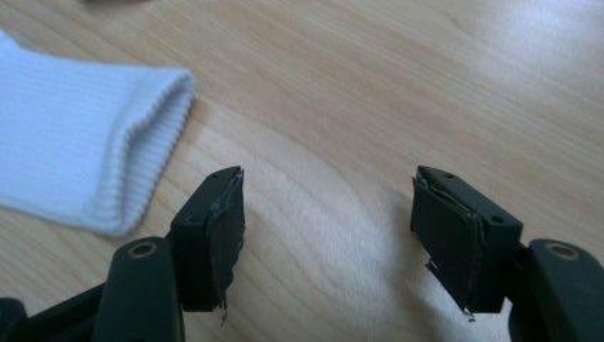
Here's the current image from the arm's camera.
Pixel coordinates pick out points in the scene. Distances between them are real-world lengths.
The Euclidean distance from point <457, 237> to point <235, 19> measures fourteen centimetres.
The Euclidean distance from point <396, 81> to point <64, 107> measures fourteen centimetres.
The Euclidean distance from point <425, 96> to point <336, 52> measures four centimetres.
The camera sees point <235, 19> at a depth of sixteen centimetres.
